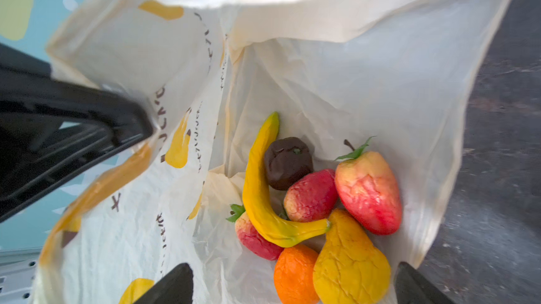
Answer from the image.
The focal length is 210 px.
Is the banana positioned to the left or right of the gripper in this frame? Left.
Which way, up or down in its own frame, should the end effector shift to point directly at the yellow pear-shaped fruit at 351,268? Down.
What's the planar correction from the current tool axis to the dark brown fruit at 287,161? Left 0.9 centimetres and down 2.2 centimetres.
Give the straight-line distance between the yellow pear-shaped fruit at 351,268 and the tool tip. 10.0 centimetres.
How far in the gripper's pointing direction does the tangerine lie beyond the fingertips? 8.4 centimetres.
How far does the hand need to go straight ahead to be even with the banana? 13.7 centimetres.
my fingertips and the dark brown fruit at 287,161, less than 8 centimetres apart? Nope.
